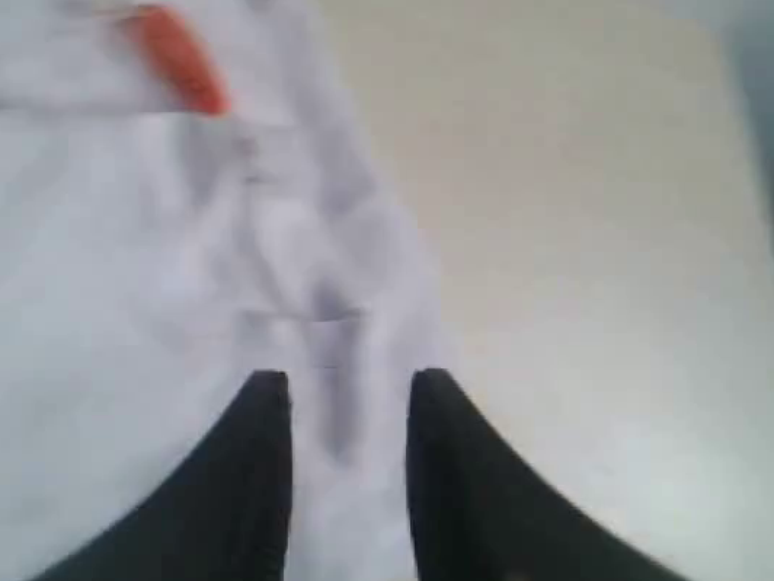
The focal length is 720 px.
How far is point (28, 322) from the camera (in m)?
0.22
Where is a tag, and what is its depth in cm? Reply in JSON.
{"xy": [173, 56], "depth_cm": 27.3}
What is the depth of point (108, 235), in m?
0.24
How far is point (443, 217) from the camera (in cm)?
32.1
